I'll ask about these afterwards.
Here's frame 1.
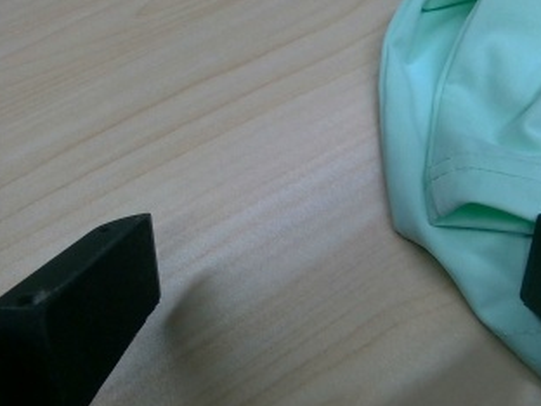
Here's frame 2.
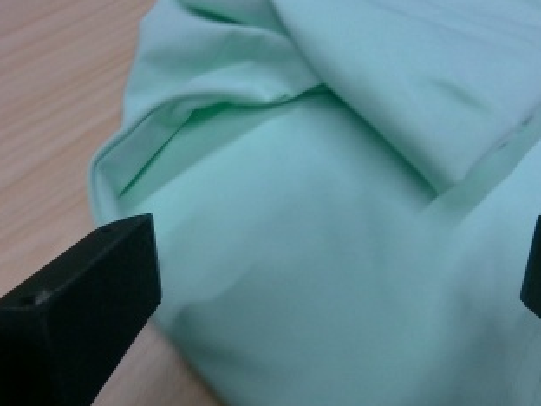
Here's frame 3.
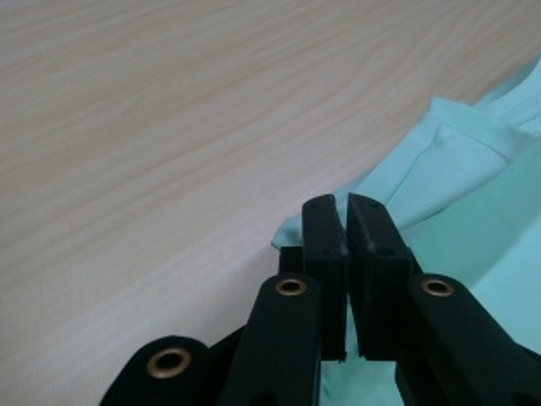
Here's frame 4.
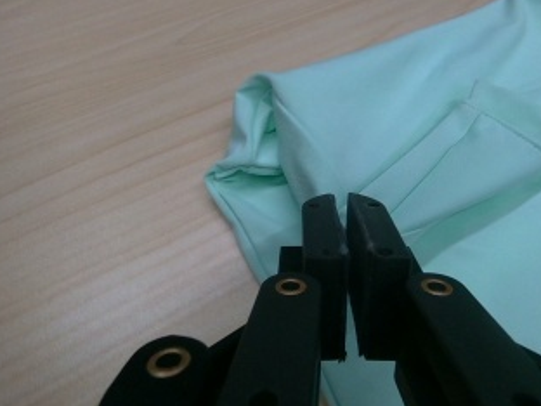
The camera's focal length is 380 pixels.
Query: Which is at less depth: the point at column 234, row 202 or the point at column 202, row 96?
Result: the point at column 234, row 202
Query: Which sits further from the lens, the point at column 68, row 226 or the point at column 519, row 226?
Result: the point at column 68, row 226
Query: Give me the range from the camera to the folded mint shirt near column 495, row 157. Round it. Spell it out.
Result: fourteen centimetres
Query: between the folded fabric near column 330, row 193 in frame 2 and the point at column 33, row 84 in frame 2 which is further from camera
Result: the point at column 33, row 84 in frame 2
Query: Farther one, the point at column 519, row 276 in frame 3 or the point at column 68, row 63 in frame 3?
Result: the point at column 68, row 63 in frame 3
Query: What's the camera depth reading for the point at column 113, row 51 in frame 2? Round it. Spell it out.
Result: seventeen centimetres
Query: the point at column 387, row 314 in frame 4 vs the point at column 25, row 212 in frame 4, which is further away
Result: the point at column 25, row 212 in frame 4
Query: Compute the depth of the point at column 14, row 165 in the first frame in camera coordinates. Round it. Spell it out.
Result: thirteen centimetres
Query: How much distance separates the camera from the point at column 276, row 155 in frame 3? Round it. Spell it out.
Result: twenty-one centimetres
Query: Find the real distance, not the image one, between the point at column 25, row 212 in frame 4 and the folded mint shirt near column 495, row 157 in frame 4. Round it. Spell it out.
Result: eighteen centimetres
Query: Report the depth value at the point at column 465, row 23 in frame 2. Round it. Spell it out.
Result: fourteen centimetres
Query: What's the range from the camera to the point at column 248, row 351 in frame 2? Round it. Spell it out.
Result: eleven centimetres
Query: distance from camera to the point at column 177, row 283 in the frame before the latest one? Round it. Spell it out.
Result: seventeen centimetres
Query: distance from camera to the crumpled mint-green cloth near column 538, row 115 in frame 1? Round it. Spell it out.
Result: ten centimetres
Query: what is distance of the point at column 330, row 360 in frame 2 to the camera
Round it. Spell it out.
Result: ten centimetres
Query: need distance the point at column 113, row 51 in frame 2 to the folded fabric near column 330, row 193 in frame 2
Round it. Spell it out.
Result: twelve centimetres
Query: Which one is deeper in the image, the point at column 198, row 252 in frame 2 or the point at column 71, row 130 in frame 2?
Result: the point at column 71, row 130 in frame 2
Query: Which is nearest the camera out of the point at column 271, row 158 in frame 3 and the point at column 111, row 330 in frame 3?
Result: the point at column 111, row 330 in frame 3
